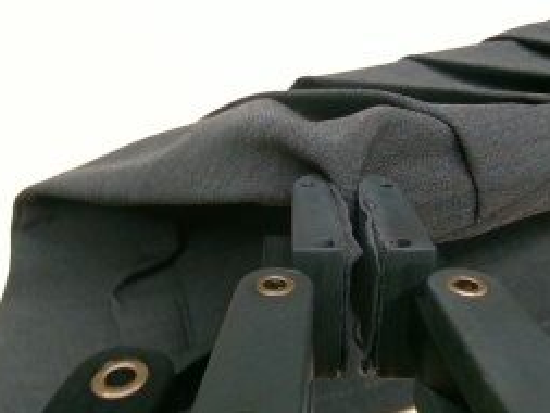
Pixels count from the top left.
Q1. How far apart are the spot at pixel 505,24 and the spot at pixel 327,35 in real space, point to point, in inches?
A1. about 5.1 in

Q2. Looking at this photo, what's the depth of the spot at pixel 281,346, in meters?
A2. about 0.061 m

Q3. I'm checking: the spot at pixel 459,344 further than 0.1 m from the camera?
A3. nope

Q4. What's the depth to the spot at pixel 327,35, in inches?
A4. about 12.0 in

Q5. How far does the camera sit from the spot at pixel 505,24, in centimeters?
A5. about 31.9 cm

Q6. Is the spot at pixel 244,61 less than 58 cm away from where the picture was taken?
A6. yep

